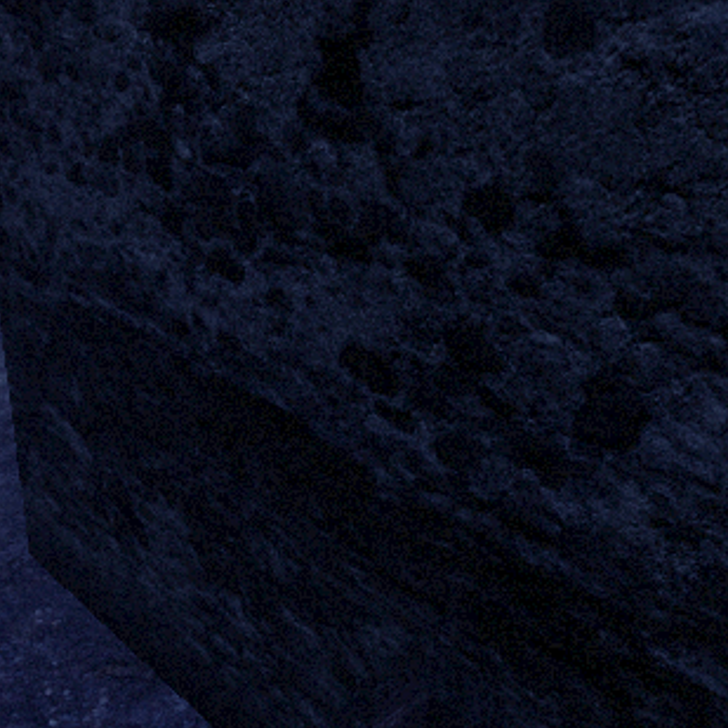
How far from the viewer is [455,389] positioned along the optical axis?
2.57 m

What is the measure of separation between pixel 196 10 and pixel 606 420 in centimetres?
223

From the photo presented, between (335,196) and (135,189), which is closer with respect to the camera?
(335,196)

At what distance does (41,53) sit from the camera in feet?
13.4

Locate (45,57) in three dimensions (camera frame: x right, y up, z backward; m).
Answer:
(-1.53, 1.51, -4.06)

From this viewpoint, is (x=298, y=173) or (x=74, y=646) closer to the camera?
(x=298, y=173)

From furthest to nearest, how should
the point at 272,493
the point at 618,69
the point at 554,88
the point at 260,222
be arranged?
the point at 272,493 → the point at 260,222 → the point at 554,88 → the point at 618,69

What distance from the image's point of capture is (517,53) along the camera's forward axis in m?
2.08

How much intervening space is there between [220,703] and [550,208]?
3701mm

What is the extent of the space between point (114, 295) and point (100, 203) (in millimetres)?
462

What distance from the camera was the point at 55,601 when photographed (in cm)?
568

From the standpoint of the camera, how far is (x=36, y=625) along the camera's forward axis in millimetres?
5465

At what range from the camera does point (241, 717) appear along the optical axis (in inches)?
174

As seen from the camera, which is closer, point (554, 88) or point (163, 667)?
point (554, 88)

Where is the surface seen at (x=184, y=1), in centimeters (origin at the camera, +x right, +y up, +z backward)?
(-67, 141, -312)

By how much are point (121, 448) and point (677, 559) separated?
331 centimetres

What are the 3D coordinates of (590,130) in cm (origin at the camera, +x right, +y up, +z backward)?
(62, 63, -198)

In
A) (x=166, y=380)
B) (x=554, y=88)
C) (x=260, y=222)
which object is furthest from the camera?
(x=166, y=380)

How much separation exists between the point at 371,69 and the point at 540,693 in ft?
7.38

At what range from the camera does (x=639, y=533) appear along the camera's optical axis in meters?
2.18

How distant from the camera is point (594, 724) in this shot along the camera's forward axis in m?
2.51

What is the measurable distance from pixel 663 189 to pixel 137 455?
337 centimetres

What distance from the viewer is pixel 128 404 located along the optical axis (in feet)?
14.2
